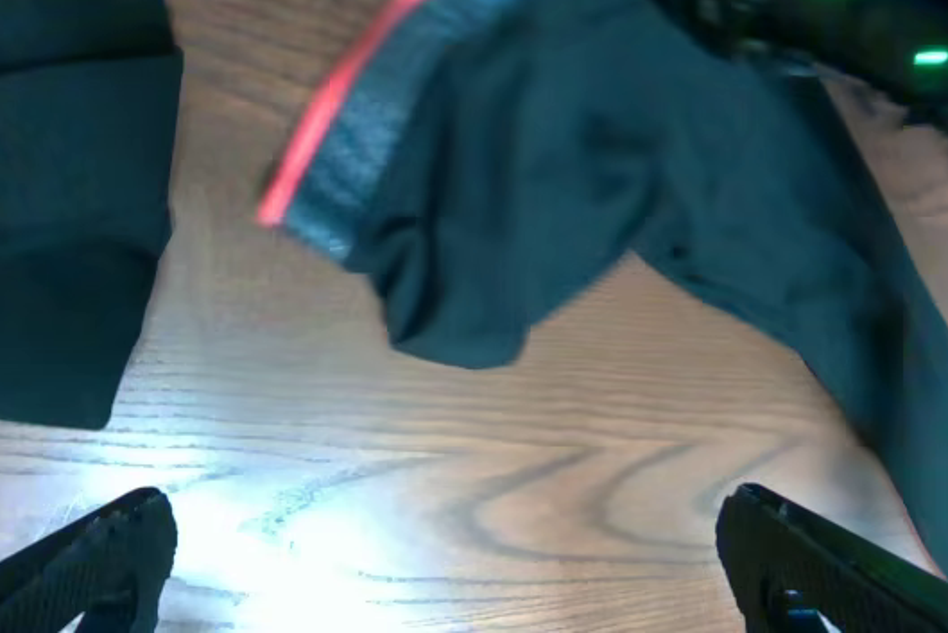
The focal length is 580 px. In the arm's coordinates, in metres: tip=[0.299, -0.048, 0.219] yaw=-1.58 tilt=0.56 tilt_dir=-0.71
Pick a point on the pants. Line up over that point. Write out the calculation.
Pants: pixel (590, 185)
Going straight down, the gripper lands at: (283, 359)
Offset right in the image ~ 0.187 m
Offset up in the image ~ 0.104 m
Image right, in the arm's axes = (cos(yaw), sin(yaw)) = (cos(-1.58), sin(-1.58)) = (-0.009, -1.000)
Image up, in the arm's axes = (-sin(yaw), cos(yaw)) = (1.000, -0.009)
Move = offset right * image right + offset up * image up = 0.187 * (-0.009, -1.000) + 0.104 * (1.000, -0.009) = (0.102, -0.188) m
New position = tip + move = (0.299, -0.048) + (0.102, -0.188) = (0.401, -0.236) m
Distance to move = sqrt(0.102**2 + (-0.188)**2) = 0.214 m
Lined up before the move (within 0.02 m)? 0.214 >= 0.02, so no
